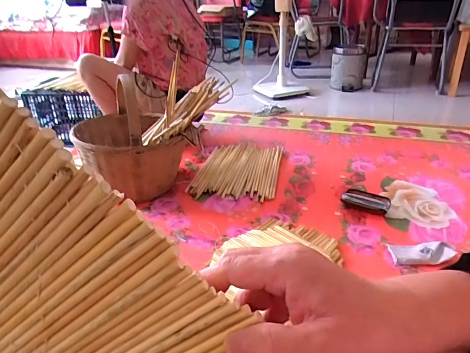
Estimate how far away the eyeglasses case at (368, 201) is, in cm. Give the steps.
Opposite edges: (341, 195), (390, 207)
True size: about 18.0 cm
Size in pixels = sqrt((390 - 341)^2 + (207 - 195)^2) = 50 px
Focal length: about 370 px
Distance from the camera = focal length * true size / size in pixels = 370 * 18.0 / 50 = 133.2 cm
